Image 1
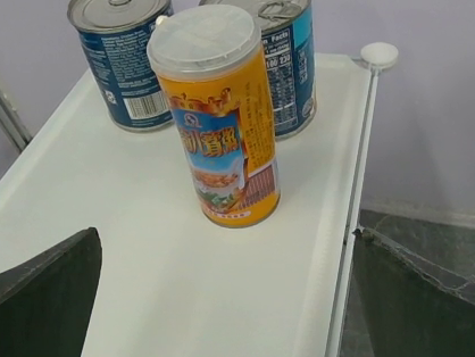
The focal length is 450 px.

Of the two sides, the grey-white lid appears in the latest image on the left.
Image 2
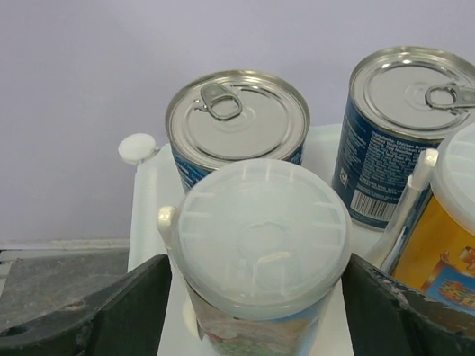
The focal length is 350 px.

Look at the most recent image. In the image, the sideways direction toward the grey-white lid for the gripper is right.
